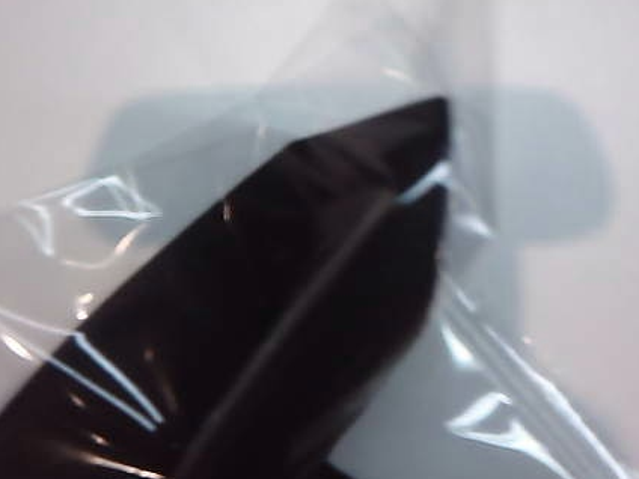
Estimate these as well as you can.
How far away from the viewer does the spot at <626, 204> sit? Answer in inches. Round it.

Approximately 4 in.

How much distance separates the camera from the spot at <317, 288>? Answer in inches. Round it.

I'd say 4 in.

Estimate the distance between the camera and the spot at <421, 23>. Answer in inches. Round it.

That's 4 in.

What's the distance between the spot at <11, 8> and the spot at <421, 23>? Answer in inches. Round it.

Best guess: 2 in.

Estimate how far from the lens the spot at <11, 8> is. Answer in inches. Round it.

Its depth is about 4 in.

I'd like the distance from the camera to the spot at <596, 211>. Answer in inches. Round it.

Around 4 in.

